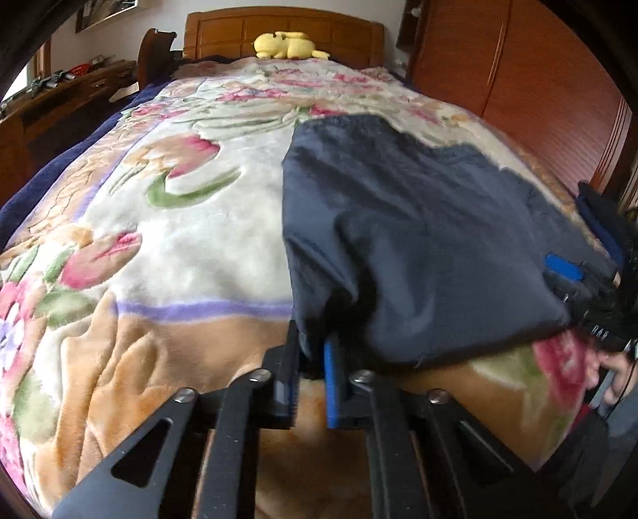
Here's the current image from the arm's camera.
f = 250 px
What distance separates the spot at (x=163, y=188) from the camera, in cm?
22.2cm from the camera.
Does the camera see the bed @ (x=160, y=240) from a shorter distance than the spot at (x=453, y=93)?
Yes.
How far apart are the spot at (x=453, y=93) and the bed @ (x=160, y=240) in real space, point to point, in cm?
Estimated: 152.5cm.
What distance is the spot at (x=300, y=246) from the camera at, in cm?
Roughly 13.4cm.
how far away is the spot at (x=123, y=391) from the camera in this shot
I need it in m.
The camera is 0.077m from the spot at (x=123, y=391).
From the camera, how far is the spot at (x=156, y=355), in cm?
Around 10.3cm.
